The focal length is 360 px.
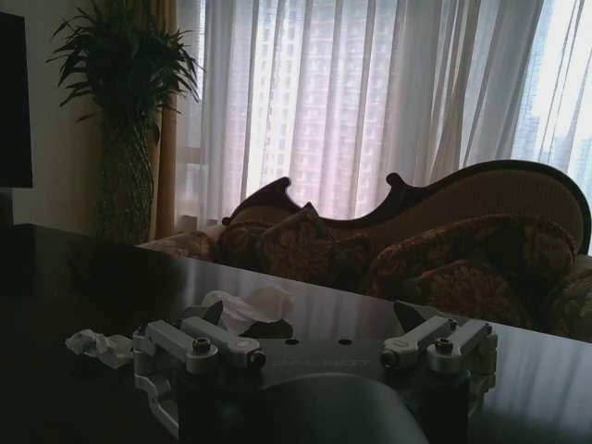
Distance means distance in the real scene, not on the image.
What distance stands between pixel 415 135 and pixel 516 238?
3.521ft

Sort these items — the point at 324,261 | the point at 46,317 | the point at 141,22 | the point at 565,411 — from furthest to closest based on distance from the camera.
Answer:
the point at 141,22 > the point at 324,261 > the point at 46,317 > the point at 565,411

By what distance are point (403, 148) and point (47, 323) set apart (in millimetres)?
2156

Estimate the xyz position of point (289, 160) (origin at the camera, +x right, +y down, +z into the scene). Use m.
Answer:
(-0.022, -0.440, 2.493)

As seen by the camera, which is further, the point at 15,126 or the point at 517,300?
the point at 15,126

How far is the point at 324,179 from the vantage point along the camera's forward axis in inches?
95.62

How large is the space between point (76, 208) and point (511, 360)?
2982mm

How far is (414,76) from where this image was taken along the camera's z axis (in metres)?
2.152

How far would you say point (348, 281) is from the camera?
4.936ft

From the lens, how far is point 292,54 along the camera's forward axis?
2.386m

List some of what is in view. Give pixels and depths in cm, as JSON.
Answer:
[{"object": "scrap", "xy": [97, 343], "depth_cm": 32.6}, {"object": "paper wad", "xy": [246, 306], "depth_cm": 42.8}]

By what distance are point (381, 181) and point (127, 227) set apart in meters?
1.599

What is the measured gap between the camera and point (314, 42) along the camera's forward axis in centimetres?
232.8

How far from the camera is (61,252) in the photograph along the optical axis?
24.36 inches

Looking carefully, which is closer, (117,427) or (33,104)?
(117,427)

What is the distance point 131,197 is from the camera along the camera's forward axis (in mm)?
2143

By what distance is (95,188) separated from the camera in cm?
278.4

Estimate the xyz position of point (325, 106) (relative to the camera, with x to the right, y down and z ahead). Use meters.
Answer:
(0.215, -0.770, 2.362)
